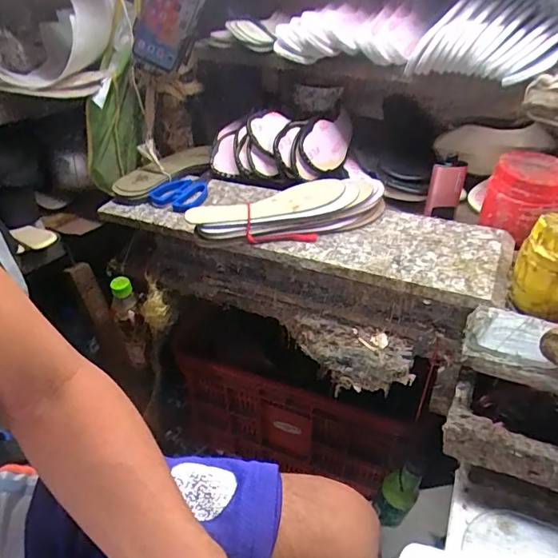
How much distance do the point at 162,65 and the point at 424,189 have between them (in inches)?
17.18

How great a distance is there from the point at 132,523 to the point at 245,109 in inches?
26.71

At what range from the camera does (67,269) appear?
2.984 feet

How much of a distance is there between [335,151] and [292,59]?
0.162m

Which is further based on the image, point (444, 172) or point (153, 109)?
point (153, 109)

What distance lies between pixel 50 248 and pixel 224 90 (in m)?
0.437

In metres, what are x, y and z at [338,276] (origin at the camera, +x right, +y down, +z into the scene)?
(0.075, -0.004, 0.590)

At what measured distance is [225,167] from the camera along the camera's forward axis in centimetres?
78.2

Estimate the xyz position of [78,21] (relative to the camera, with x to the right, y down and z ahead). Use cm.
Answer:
(-28.7, -36.9, 67.1)

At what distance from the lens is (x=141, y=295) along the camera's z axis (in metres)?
0.748

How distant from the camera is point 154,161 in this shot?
2.488 ft

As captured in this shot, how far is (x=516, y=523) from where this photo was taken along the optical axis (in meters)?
0.490

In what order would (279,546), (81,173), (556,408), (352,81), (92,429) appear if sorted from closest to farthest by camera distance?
(92,429) → (279,546) → (556,408) → (352,81) → (81,173)

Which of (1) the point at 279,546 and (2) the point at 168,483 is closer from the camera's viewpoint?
(2) the point at 168,483

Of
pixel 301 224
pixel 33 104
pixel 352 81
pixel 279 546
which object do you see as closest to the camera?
pixel 279 546

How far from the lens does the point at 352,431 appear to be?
2.762 feet

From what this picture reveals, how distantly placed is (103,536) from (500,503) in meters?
0.414

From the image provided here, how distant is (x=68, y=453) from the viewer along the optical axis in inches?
14.16

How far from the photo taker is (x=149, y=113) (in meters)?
0.798

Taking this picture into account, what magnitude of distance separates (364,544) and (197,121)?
0.738 m

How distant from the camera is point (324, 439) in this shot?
898 millimetres

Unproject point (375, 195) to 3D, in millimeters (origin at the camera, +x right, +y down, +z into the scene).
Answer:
(137, -119, 667)
